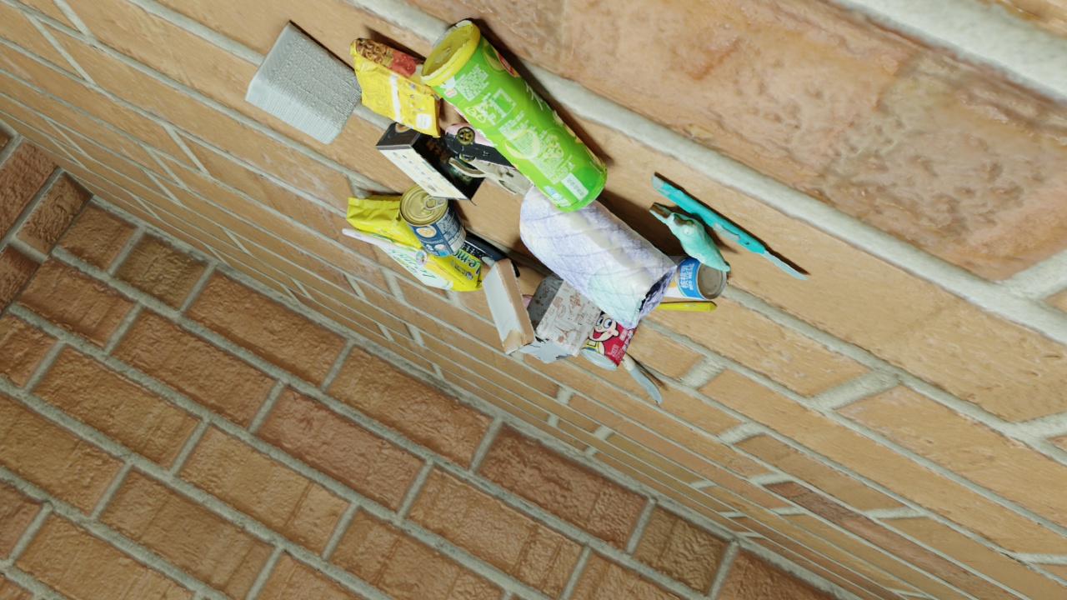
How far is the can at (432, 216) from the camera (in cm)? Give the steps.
Opposite edges: (410, 187), (456, 252)
Physical span ≈ 12.3 cm
Span in the image = sqrt((456 - 410)^2 + (252 - 187)^2) = 80 px
Focal length ≈ 760 px
Depth = focal length * physical span / span in the image = 760 * 12.3 / 80 = 116.8 cm
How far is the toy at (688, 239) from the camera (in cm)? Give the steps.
Opposite edges: (664, 205), (722, 271)
Physical span ≈ 9.7 cm
Span in the image = sqrt((722 - 664)^2 + (271 - 205)^2) = 88 px
Depth = focal length * physical span / span in the image = 760 * 9.7 / 88 = 83.8 cm
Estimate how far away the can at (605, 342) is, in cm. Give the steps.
Opposite edges: (616, 321), (594, 364)
Physical span ≈ 7.7 cm
Span in the image = sqrt((616 - 594)^2 + (364 - 321)^2) = 48 px
Depth = focal length * physical span / span in the image = 760 * 7.7 / 48 = 121.9 cm
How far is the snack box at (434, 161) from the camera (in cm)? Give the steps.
Opposite edges: (388, 125), (471, 198)
Physical span ≈ 14.3 cm
Span in the image = sqrt((471 - 388)^2 + (198 - 125)^2) = 111 px
Depth = focal length * physical span / span in the image = 760 * 14.3 / 111 = 97.9 cm
